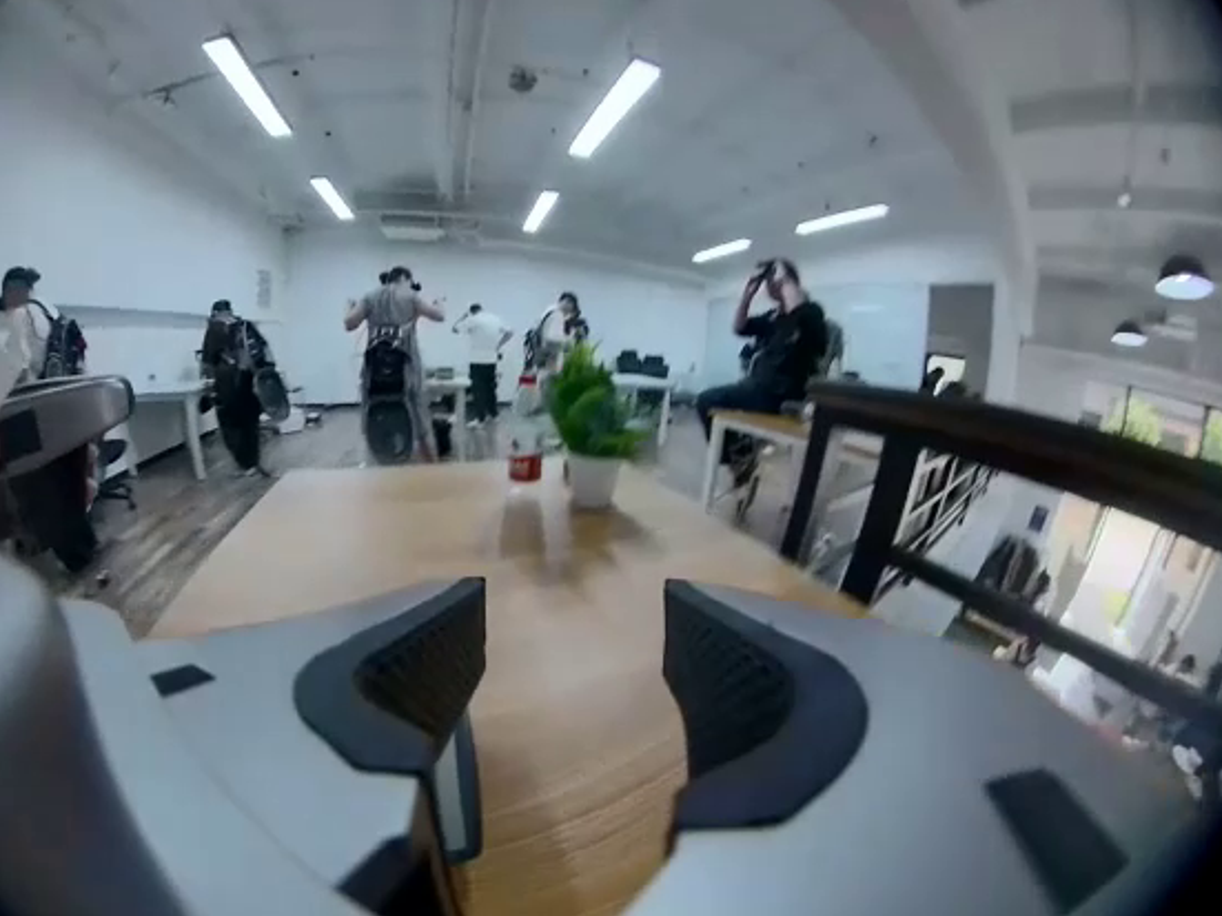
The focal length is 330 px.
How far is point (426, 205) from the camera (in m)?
4.513
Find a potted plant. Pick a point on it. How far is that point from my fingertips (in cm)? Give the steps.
Where the fingertips would meet: pixel (549, 576), depth ≈ 10.7 cm
Potted plant: pixel (586, 406), depth ≈ 51.5 cm
Ahead = object depth - fingertip depth = 51.5 - 10.7 = 40.8 cm
Right of the fingertips ≈ 3.3 cm
Down from the fingertips ≈ -7.2 cm
Total distance = √(ahead² + right² + down²) = √(40.8² + 3.3² + (-7.2)²) = 41.6 cm
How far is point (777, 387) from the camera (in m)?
1.608
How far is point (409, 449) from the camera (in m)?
2.122
